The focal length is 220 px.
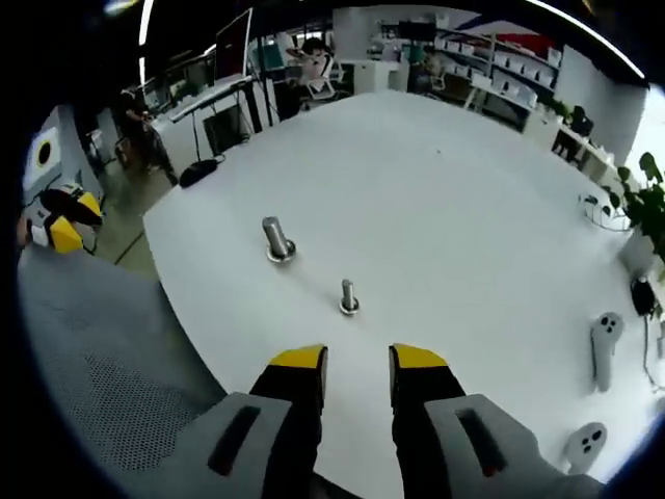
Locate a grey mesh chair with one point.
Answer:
(94, 364)

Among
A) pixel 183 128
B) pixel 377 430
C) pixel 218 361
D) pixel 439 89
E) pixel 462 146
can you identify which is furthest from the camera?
pixel 439 89

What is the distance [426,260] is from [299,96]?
2673mm

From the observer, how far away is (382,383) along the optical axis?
18.3 centimetres

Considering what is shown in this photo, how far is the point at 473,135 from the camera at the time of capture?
0.553 metres

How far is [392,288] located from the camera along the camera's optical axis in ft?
0.810

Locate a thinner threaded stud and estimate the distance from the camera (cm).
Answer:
(349,296), 20.3 cm

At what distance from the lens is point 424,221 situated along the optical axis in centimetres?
31.1

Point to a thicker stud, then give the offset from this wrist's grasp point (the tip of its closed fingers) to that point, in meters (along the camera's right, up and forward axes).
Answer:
(277, 239), offset (-0.092, 0.066, 0.111)

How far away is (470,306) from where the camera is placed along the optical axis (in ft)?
0.745

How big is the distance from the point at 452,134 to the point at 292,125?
0.484 m

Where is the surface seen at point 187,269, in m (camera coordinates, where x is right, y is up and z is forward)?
(-0.246, -0.031, 0.267)

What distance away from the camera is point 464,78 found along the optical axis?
10.457 feet

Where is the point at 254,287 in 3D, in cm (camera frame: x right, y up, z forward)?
(-11.8, -4.7, 25.1)

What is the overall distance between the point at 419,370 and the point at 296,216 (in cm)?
28.8

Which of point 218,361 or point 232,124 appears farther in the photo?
point 232,124

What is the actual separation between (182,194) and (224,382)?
436 millimetres

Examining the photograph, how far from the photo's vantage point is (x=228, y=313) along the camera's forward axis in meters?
0.228

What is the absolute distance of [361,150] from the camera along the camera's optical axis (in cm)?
45.1

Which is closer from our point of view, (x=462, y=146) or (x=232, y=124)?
(x=462, y=146)
